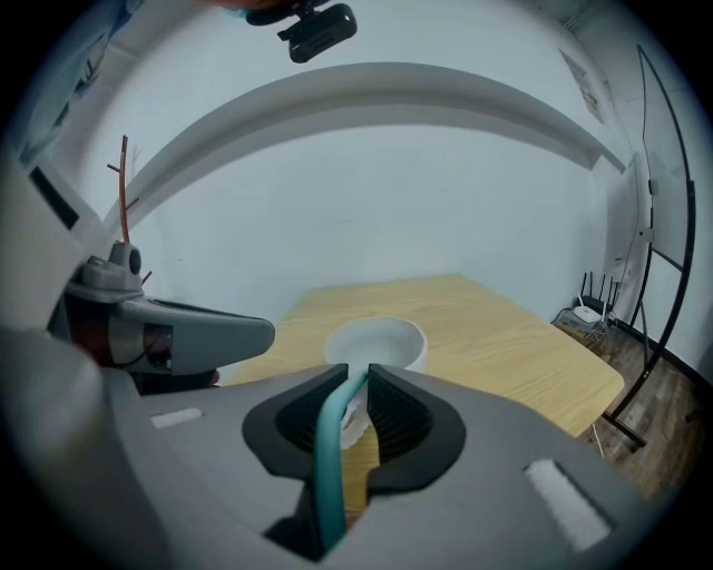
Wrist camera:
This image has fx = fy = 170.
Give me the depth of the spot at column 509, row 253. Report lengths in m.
~0.584 metres

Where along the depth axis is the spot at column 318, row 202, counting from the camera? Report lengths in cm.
~56.1 centimetres

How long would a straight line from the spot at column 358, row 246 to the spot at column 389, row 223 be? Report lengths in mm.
~140 millimetres

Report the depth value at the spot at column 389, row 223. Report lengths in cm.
~57.6 centimetres

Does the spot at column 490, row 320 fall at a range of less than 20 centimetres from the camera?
Nope

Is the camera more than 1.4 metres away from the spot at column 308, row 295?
Nope

